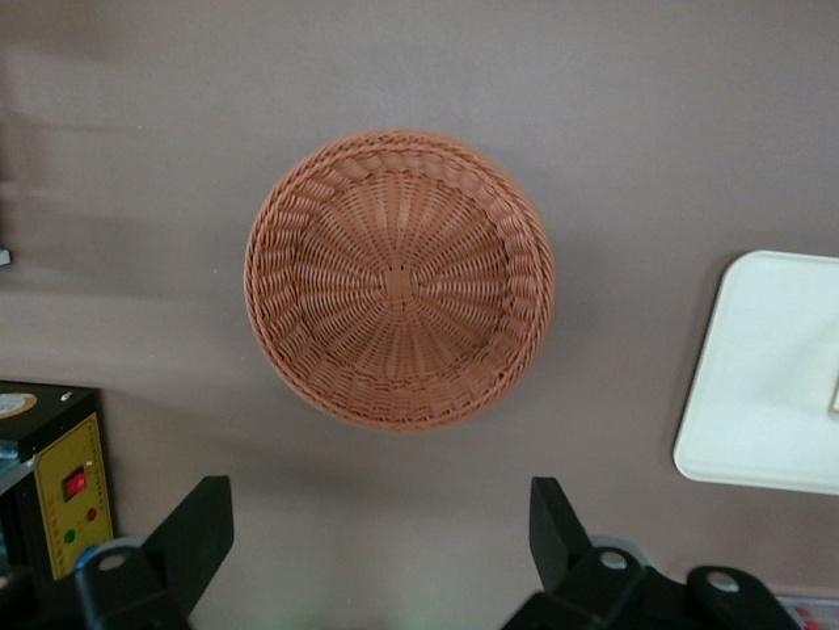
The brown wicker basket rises 5.7 cm from the table.
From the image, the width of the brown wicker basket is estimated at 29.1 cm.
